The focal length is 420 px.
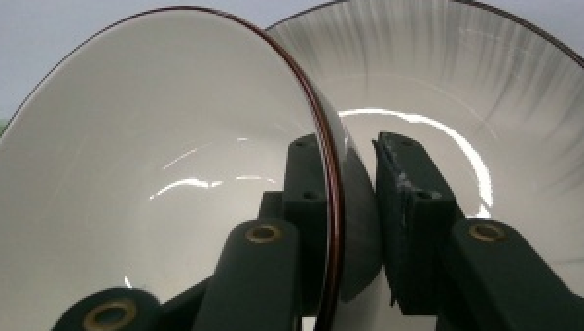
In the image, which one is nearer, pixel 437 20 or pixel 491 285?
pixel 491 285

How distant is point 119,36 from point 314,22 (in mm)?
66

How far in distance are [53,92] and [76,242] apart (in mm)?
61

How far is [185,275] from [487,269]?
0.145 meters

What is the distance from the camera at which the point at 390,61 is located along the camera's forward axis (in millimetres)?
147

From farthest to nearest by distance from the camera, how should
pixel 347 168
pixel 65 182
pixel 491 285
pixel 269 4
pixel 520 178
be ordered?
pixel 269 4
pixel 65 182
pixel 520 178
pixel 347 168
pixel 491 285

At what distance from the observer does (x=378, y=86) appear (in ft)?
0.497

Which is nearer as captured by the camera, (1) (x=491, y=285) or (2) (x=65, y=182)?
(1) (x=491, y=285)

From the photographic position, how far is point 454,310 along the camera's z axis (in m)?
0.071

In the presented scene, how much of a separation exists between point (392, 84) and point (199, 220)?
0.325ft

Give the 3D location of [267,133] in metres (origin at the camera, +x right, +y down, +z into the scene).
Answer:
(-0.009, -0.012, 0.165)

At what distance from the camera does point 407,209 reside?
7.9 cm

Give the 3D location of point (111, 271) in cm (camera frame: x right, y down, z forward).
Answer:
(-7.5, 4.5, 18.3)

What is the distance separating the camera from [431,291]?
3.17 inches

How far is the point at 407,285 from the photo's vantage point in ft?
0.267

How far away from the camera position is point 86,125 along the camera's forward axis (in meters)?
0.173

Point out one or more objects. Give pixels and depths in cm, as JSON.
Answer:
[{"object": "plate", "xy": [518, 98], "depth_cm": 11.5}, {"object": "bowl", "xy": [129, 176], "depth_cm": 18.2}]

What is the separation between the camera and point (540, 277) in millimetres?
59
